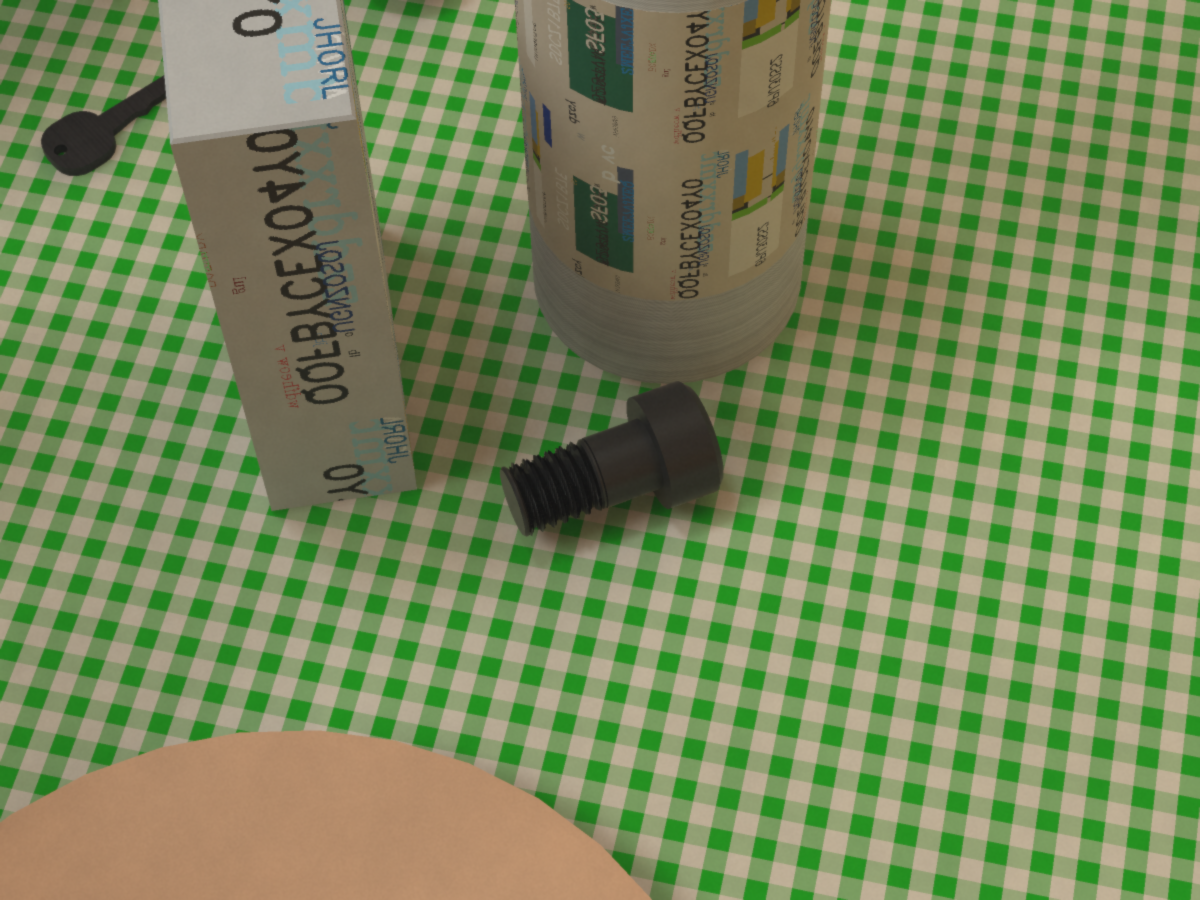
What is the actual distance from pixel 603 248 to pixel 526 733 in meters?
0.124

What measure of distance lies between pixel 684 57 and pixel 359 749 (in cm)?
18.5

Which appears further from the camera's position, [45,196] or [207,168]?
[45,196]

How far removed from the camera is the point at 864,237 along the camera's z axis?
0.654 meters

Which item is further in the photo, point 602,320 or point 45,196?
point 45,196

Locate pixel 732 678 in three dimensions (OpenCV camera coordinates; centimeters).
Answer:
(3.4, 5.8, 58.3)

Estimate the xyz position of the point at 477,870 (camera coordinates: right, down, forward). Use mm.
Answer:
(-29, 100, 545)

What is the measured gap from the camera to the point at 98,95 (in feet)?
2.248

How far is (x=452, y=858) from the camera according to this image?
1.795 ft

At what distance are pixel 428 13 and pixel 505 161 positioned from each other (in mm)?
63

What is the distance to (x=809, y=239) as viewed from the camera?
654 mm

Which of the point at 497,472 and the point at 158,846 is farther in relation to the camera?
the point at 497,472

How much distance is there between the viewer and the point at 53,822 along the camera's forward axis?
0.551 m

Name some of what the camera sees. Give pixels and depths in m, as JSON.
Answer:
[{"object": "bolt", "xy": [621, 463], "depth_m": 0.588}]

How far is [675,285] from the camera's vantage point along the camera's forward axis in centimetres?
58.9

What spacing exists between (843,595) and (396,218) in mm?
173

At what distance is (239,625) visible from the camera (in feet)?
1.945

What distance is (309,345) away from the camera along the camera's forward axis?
0.547 meters
